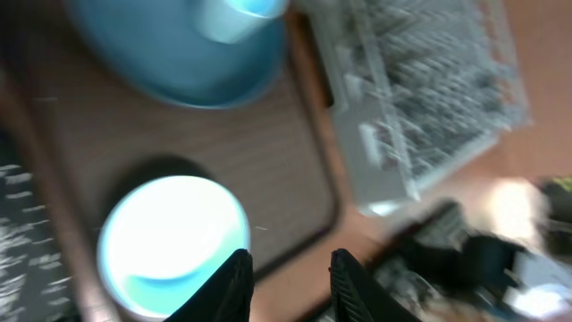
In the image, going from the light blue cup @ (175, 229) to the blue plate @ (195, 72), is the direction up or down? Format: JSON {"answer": "up"}
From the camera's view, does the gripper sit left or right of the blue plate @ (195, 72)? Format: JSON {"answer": "right"}
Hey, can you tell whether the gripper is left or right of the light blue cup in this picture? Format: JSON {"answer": "right"}
